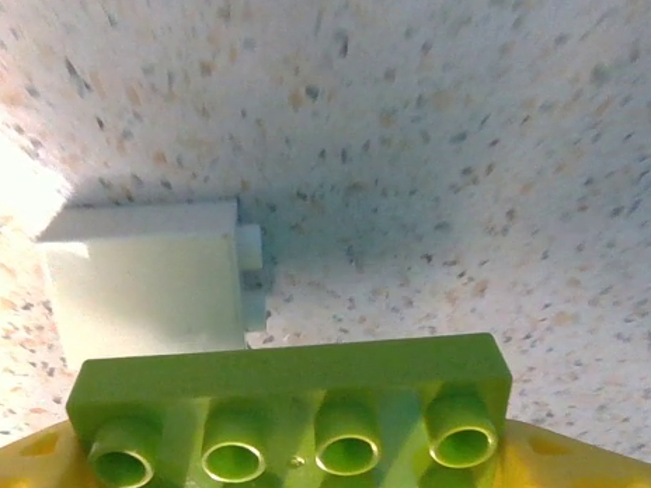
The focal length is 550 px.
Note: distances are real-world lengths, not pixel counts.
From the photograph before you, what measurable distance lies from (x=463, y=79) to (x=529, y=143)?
0.021 metres

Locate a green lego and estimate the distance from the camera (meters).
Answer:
[288, 446], 0.082 meters

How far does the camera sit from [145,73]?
0.103 meters

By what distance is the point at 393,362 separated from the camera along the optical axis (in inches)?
3.17

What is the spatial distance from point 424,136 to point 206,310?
57 millimetres

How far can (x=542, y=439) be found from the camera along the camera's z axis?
0.273 ft

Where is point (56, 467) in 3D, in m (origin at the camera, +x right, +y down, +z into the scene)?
(-0.036, 0.030, 0.070)

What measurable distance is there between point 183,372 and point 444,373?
3.8 centimetres

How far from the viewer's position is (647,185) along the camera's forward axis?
0.126 m

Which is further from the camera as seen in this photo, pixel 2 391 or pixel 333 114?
pixel 2 391

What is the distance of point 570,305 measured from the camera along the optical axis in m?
0.139

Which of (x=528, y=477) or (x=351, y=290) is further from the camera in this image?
(x=351, y=290)

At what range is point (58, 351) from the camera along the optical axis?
5.09 inches

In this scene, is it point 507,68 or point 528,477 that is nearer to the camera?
point 528,477

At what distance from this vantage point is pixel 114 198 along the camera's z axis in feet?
0.374

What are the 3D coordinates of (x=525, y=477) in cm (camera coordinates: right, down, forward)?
(2.6, 3.1, 7.3)

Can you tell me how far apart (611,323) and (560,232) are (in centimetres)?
3.2

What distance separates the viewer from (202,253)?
105 millimetres
